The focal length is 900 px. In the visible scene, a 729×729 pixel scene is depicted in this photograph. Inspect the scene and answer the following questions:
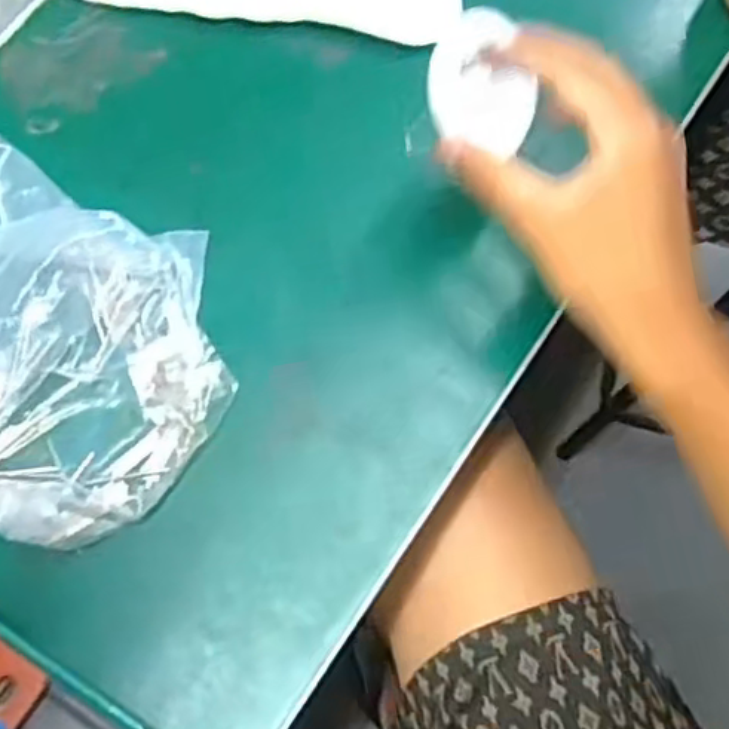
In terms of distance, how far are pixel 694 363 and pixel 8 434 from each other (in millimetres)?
310

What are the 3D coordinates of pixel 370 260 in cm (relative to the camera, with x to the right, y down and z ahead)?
(0.2, -5.4, 47.2)

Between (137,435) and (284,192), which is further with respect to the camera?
(284,192)

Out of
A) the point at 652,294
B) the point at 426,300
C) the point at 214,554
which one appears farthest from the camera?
the point at 426,300

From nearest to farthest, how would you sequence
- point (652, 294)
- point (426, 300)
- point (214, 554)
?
1. point (652, 294)
2. point (214, 554)
3. point (426, 300)

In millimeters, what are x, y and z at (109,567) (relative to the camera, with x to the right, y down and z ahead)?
(-119, 94, 409)

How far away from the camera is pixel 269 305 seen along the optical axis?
457mm

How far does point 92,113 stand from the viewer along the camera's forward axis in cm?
49.4

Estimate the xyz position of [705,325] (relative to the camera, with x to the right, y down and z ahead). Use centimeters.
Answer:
(14.1, -1.6, 38.3)

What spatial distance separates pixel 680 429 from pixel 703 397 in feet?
0.06

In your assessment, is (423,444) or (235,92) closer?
(423,444)

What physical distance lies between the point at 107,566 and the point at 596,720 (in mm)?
293

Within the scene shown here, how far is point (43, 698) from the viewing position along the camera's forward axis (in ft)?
1.06

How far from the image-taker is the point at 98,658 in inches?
15.34

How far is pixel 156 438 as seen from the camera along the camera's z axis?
423 millimetres

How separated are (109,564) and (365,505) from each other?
123mm

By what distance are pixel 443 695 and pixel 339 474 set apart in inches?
7.72

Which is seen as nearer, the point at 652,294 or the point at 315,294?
the point at 652,294

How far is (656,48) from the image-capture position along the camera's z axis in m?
0.53

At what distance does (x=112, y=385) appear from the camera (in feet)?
1.43

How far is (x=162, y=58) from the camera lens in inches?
19.95

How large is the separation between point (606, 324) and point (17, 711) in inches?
10.94

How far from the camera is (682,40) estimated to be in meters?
0.53
